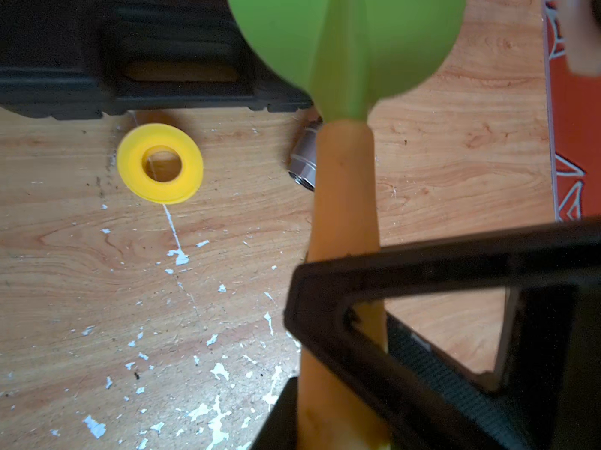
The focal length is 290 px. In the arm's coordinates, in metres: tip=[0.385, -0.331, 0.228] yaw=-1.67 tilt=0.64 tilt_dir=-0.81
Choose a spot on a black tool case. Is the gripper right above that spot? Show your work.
Black tool case: at (57, 46)
Spot straight below the gripper: (340, 390)
Error right in the picture ≈ -0.116 m
Error up in the picture ≈ 0.150 m
Picture right, in the arm's axes = (cos(yaw), sin(yaw)) = (cos(-1.67), sin(-1.67)) = (-0.099, -0.995)
Picture up, in the arm's axes = (-sin(yaw), cos(yaw)) = (0.995, -0.099)
Move = error right · picture right + error up · picture up = -0.116 · (-0.099, -0.995) + 0.150 · (0.995, -0.099) = (0.161, 0.101) m
Target = tip + move = (0.385, -0.331) + (0.161, 0.101) = (0.546, -0.230) m
Distance to move = √(0.161² + 0.101²) = 0.190 m
Lined up (within 0.02 m)? 0.190 ≥ 0.02, so no
